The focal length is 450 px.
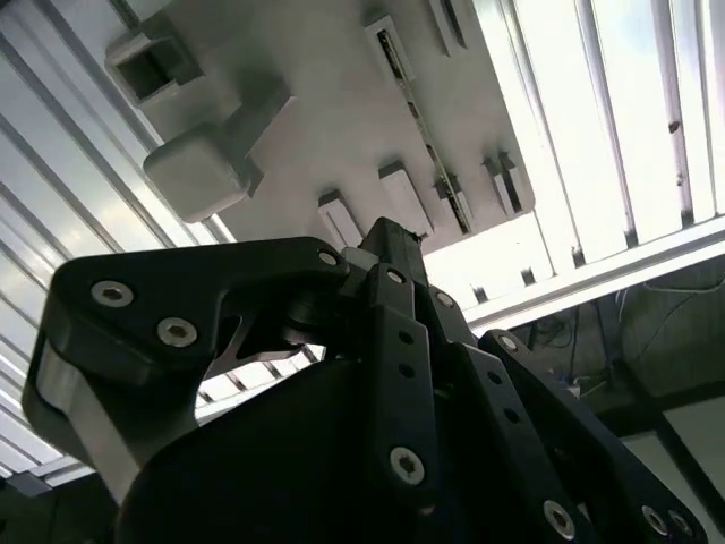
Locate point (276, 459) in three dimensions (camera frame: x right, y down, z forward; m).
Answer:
(-0.012, 0.028, 0.066)

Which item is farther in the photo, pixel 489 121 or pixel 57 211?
pixel 57 211

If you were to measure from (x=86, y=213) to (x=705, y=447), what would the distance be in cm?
175.3

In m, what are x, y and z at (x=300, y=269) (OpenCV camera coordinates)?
(-0.014, 0.000, 0.106)

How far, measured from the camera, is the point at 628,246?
0.34 metres

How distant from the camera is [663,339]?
146.1 cm

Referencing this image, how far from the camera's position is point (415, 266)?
143 millimetres

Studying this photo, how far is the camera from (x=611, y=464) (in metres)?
0.09

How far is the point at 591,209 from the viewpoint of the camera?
1.058 ft

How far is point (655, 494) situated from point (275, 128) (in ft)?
0.87

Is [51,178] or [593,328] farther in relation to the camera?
[593,328]

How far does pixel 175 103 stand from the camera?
278mm

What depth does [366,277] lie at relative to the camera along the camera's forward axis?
4.90 inches

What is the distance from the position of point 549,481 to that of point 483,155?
25.2 cm

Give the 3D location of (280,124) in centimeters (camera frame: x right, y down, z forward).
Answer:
(-5.1, -9.2, 28.4)

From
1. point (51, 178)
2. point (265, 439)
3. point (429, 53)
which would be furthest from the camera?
point (51, 178)

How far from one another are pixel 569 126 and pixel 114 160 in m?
0.31

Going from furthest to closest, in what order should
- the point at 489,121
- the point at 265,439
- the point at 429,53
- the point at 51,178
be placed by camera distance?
the point at 51,178 → the point at 489,121 → the point at 429,53 → the point at 265,439

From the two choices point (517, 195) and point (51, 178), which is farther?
point (51, 178)

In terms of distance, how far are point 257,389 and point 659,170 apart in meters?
0.37

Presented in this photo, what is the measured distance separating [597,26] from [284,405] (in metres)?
0.29

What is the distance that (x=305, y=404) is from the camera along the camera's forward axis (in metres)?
0.08

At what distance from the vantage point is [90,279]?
0.247 feet
